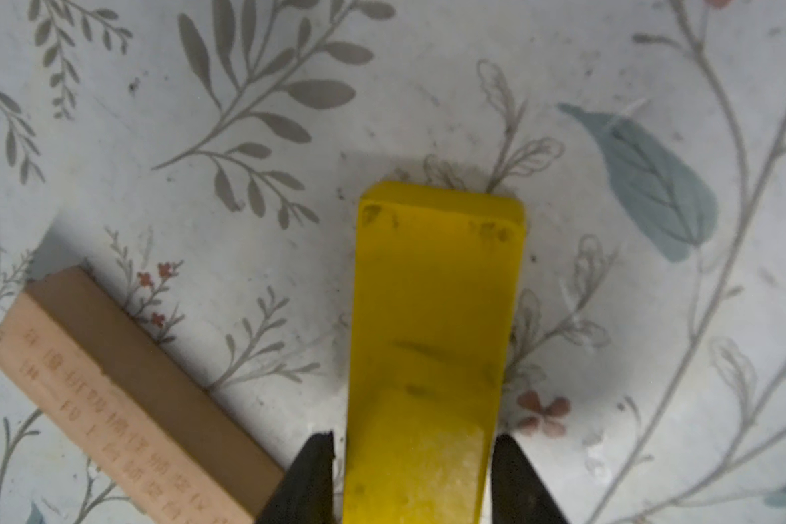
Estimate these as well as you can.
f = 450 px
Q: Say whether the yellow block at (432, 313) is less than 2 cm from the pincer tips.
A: No.
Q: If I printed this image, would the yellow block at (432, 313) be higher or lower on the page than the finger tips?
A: Higher.
